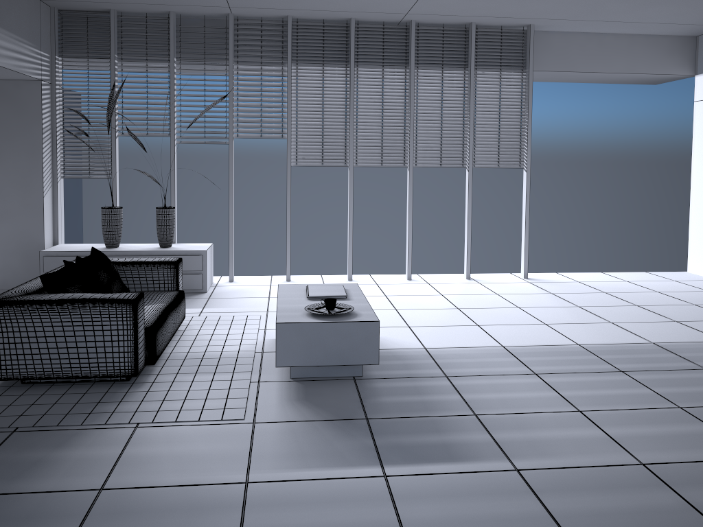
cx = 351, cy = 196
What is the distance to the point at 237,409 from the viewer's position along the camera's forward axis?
337 centimetres

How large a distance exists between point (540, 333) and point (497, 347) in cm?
61

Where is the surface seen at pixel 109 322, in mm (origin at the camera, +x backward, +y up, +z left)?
(-3628, -759, 1451)

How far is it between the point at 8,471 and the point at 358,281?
4.68 meters

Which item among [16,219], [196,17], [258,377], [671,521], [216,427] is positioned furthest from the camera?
[196,17]

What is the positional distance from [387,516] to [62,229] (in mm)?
5872

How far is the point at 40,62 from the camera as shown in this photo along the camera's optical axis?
6.36 metres

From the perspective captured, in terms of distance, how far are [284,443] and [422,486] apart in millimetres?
739

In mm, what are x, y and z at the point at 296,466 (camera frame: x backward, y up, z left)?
(-2749, -1227, 251)

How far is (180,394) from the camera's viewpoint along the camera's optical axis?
3580 mm

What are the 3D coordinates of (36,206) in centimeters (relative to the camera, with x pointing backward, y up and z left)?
(-645, -11, 335)

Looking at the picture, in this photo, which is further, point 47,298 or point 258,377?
point 258,377

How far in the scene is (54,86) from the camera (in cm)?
665

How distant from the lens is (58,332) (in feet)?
11.8

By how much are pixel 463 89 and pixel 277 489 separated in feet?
18.4

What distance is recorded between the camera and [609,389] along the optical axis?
12.3 ft

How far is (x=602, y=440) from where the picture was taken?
304 cm

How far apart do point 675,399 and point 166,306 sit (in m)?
3.42

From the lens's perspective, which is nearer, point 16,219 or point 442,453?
point 442,453

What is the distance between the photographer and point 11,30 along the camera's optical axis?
5.68 metres

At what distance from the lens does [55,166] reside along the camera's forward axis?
6702 mm

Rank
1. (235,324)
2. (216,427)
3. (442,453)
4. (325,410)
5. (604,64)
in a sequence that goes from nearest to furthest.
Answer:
(442,453) < (216,427) < (325,410) < (235,324) < (604,64)

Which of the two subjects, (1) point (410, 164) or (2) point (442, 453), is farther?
(1) point (410, 164)
